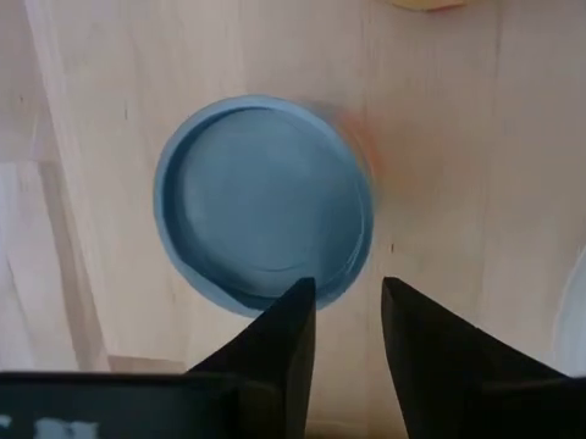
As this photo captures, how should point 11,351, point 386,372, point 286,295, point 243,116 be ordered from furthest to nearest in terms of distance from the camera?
point 11,351 → point 386,372 → point 243,116 → point 286,295

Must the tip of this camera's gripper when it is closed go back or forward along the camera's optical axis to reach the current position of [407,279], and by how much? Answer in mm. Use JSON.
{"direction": "forward", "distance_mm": 57}

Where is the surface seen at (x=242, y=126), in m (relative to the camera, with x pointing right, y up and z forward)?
(-0.014, 0.027, 0.114)

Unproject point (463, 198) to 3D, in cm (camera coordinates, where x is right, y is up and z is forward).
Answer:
(6.7, 0.8, 15.2)

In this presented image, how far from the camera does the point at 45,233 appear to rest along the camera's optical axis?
0.203 m

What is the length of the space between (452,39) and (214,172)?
0.318ft

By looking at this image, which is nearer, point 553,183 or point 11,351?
point 553,183

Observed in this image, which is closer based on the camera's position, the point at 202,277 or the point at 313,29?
the point at 202,277

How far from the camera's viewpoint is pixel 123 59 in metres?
0.168

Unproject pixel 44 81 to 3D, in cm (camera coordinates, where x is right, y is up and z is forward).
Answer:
(-11.0, 6.2, 18.0)

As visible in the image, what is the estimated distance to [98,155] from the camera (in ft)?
0.603

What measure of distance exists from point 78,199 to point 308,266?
0.428 feet

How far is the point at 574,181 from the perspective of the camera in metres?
0.141

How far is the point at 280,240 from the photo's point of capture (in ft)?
0.401

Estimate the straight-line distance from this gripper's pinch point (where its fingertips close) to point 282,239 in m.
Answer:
0.026

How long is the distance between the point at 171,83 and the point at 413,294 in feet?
0.432

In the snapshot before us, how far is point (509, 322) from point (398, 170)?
80 mm

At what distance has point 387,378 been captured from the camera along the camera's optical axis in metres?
0.181

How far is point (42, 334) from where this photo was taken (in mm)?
223

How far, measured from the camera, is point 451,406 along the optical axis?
63 mm

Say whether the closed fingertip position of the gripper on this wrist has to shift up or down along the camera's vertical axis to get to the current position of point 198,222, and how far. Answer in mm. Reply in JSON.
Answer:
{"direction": "up", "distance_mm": 19}

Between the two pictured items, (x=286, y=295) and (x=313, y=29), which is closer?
(x=286, y=295)

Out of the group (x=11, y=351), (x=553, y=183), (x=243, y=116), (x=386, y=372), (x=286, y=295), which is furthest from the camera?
(x=11, y=351)

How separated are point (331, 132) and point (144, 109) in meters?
0.102

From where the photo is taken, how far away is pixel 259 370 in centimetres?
5.9

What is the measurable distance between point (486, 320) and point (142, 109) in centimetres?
17.2

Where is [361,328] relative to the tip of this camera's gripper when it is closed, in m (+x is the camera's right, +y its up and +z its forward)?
(0.016, -0.029, 0.068)
